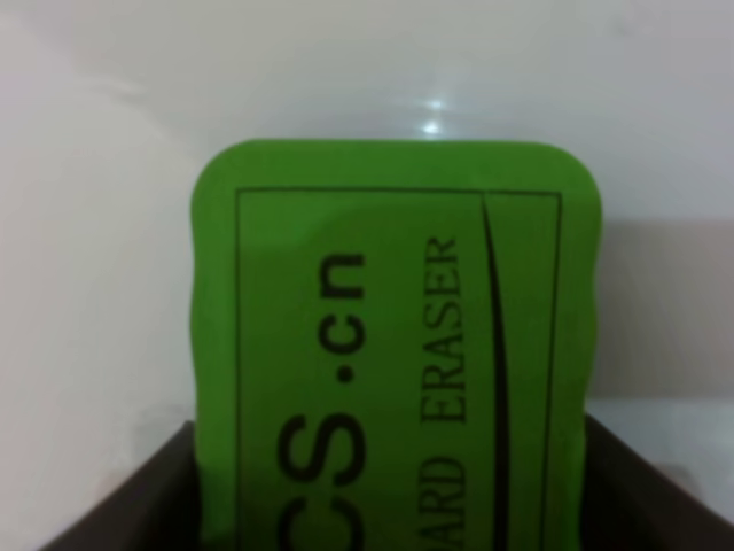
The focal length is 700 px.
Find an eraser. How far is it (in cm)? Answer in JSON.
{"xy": [396, 346], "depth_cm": 8.7}
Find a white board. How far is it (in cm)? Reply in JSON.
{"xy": [344, 70], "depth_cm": 11.7}
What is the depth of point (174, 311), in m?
0.127
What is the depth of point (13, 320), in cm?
12.7
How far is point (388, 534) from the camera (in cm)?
9.0
